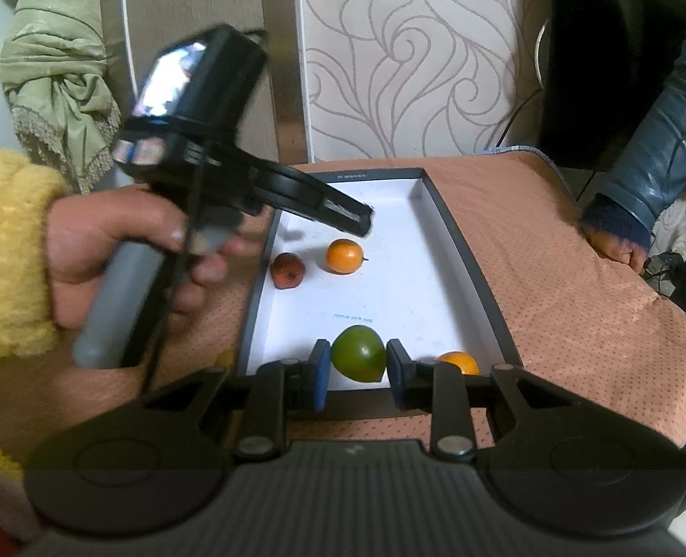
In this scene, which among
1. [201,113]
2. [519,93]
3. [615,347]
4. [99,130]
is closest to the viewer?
[201,113]

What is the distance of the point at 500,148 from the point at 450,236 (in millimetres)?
414

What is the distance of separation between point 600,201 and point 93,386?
1.890 feet

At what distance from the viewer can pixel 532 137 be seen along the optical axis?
22.86 inches

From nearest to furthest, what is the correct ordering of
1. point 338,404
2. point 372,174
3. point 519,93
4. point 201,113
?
point 201,113 → point 338,404 → point 372,174 → point 519,93

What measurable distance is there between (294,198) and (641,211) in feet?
1.284

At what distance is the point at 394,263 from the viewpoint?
32.8 cm

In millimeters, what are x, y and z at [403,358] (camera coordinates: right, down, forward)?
(21, 28, 115)

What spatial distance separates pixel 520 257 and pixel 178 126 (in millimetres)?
333

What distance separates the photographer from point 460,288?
28.8 cm

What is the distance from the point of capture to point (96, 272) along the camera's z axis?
5.78 inches

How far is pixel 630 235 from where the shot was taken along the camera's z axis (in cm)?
28.9

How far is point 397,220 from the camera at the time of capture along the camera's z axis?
39.1 cm

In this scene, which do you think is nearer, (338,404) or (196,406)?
(196,406)

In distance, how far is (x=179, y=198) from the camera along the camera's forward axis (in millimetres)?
155

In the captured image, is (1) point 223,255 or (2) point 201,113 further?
(1) point 223,255

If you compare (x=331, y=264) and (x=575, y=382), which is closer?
(x=575, y=382)

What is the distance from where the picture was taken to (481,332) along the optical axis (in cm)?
24.1

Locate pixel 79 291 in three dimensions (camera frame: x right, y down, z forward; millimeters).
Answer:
(-141, 8, 142)

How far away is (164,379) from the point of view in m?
0.235

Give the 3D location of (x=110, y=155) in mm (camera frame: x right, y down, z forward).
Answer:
(-469, -238, 529)

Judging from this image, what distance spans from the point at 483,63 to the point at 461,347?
0.583 metres

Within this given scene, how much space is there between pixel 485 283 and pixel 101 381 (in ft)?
1.077
